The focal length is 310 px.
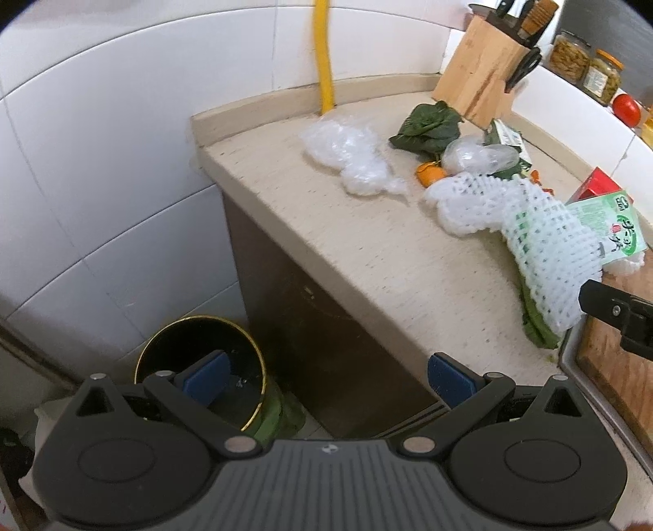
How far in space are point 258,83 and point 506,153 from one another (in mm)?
317

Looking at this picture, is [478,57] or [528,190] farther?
[478,57]

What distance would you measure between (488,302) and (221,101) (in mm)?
375

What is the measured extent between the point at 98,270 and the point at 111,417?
1.282 ft

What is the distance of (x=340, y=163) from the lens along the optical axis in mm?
286

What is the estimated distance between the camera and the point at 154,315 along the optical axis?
48.3cm

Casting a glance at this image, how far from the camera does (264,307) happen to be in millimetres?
552

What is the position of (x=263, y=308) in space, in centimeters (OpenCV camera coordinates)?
(-12.1, 4.7, 55.9)

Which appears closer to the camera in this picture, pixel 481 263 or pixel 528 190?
pixel 528 190

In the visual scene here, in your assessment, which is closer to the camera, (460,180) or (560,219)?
(560,219)

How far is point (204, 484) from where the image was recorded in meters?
0.045

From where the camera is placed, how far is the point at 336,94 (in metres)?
0.421

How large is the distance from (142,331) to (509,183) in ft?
1.939

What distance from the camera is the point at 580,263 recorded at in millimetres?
191

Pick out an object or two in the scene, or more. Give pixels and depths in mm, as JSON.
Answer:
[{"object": "beige counter", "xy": [367, 244], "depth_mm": 257}]

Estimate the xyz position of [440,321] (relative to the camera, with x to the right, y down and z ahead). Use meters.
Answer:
(0.086, 0.029, 0.220)

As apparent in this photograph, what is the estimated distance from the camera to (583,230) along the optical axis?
20.0 cm

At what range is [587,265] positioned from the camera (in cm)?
19.2
